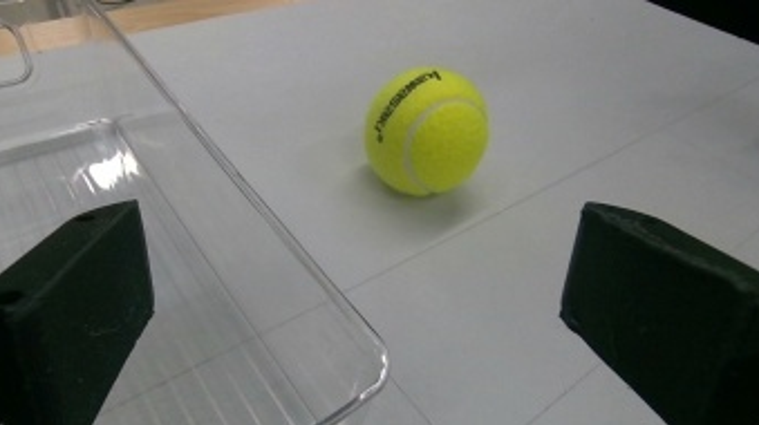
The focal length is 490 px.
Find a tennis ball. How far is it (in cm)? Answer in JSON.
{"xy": [426, 117], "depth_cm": 23.4}
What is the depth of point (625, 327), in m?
0.080
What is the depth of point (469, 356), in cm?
21.0
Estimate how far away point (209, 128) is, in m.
0.303
